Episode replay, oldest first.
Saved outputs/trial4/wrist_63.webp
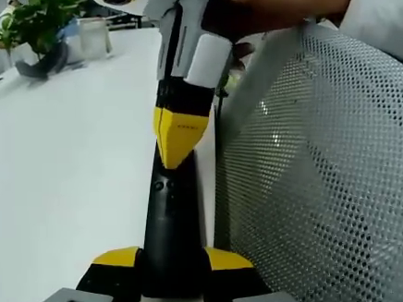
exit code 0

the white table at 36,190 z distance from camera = 0.140 meters
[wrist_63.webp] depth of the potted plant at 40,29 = 0.341 meters
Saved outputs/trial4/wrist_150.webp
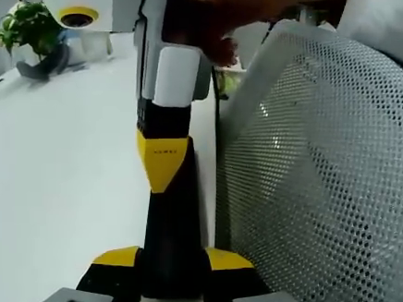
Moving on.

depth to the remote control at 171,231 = 0.116 meters
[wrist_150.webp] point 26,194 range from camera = 0.133 meters
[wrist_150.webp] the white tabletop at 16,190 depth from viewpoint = 0.133 meters
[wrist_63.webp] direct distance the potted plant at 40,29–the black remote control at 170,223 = 0.641 meters
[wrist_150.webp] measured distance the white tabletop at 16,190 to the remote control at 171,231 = 0.173 meters
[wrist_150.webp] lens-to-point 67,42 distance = 0.420 meters
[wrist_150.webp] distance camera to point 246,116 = 0.204 meters
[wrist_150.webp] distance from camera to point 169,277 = 0.095 meters
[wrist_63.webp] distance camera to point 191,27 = 0.091 meters
